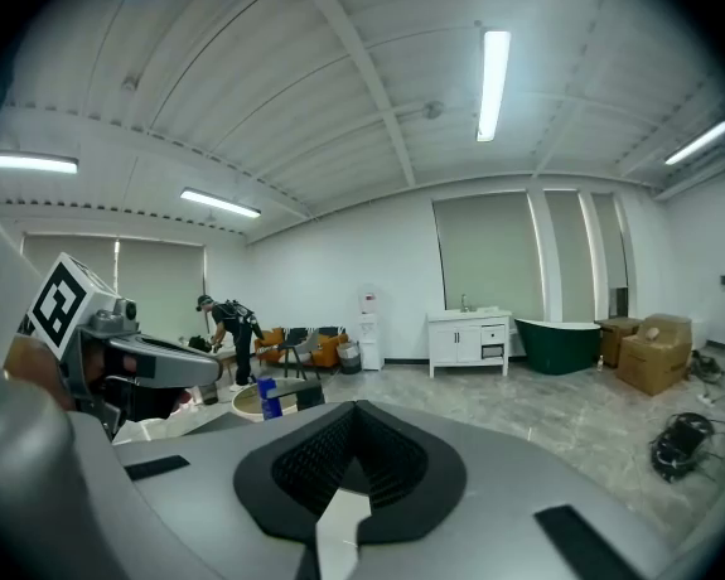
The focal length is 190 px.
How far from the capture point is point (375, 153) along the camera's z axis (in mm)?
2115

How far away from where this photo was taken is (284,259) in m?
3.667

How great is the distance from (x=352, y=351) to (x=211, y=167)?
2.959m

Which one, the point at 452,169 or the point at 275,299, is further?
the point at 275,299

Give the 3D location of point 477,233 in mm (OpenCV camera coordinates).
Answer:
(1692, -855, 2557)

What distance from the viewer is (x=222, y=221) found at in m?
3.116

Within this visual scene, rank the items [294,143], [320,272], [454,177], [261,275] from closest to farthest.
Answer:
[294,143], [454,177], [320,272], [261,275]

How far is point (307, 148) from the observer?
73.66 inches

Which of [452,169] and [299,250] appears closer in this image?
[452,169]

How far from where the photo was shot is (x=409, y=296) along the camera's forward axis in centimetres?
283.6

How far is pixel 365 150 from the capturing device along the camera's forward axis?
205.5cm

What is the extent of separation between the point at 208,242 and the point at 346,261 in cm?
286.9

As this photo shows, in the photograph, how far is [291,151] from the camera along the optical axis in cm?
188.9

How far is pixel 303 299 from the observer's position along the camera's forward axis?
3491mm

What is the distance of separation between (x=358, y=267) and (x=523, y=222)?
2678mm

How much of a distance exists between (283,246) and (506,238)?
392.7cm

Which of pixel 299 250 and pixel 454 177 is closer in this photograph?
pixel 454 177

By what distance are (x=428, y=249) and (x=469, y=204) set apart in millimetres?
963

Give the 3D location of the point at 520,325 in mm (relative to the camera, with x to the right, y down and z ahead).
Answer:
(1986, 413, 1975)

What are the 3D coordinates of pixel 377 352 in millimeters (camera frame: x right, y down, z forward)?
(220, 899, 2644)

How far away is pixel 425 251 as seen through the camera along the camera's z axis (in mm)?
2773

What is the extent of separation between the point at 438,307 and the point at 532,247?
170.8 centimetres

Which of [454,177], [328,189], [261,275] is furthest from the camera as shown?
[261,275]
